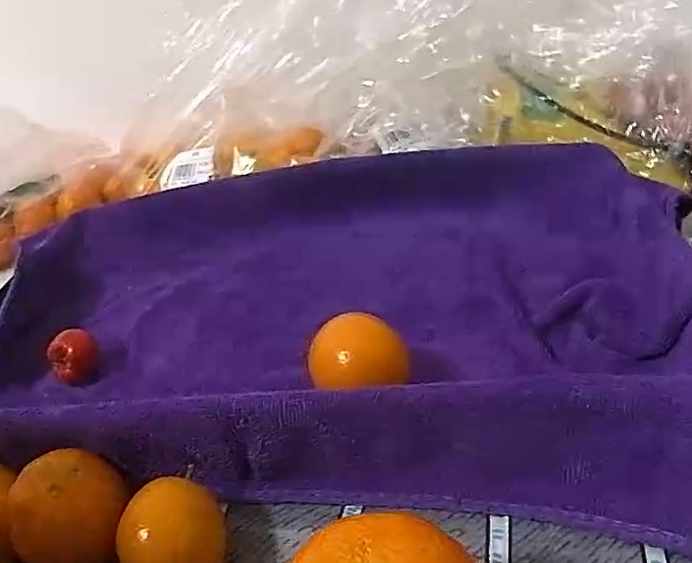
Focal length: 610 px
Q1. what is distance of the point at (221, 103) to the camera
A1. 42.7 centimetres.

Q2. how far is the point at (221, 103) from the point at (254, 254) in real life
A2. 15.6 centimetres.

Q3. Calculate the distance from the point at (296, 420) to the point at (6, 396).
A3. 18.8 centimetres.

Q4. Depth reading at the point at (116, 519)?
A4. 16.1 centimetres.

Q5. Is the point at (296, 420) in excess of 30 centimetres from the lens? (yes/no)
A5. No.

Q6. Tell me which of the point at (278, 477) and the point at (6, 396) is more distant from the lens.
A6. The point at (6, 396).

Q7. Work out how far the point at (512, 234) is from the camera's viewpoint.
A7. 29.3 centimetres.

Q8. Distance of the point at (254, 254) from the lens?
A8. 33.3 centimetres.

